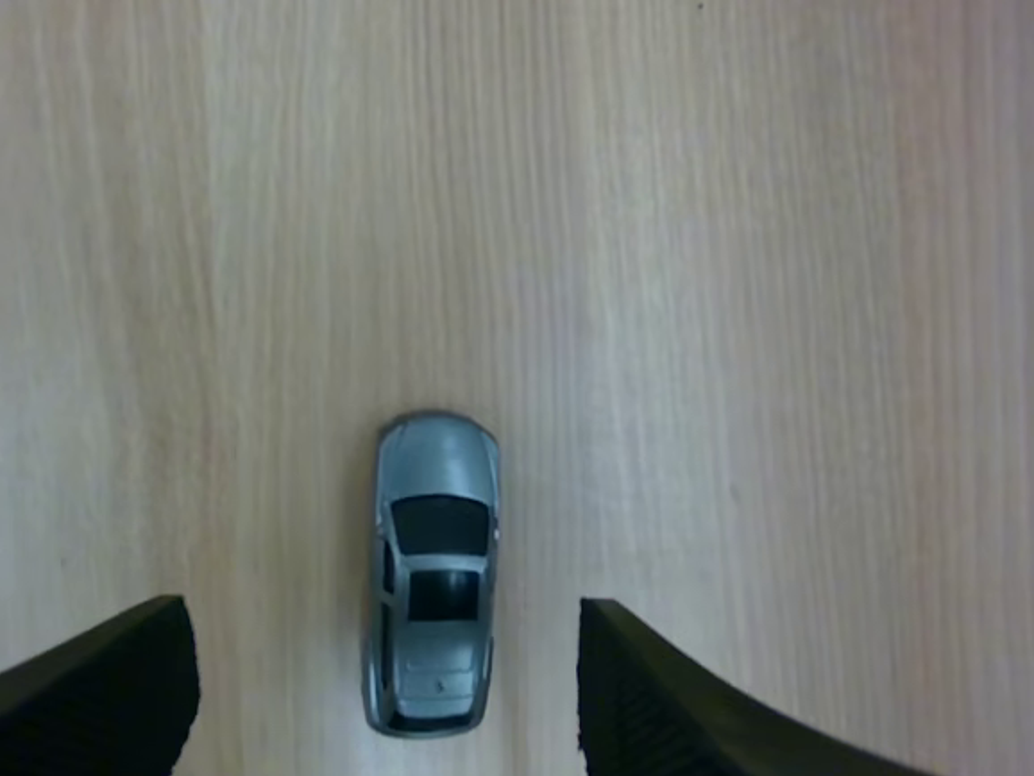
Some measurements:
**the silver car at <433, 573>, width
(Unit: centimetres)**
Just about 2.4 cm.

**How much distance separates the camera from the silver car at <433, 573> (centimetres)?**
About 13.4 cm.

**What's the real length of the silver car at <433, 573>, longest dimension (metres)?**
That's around 0.064 m.

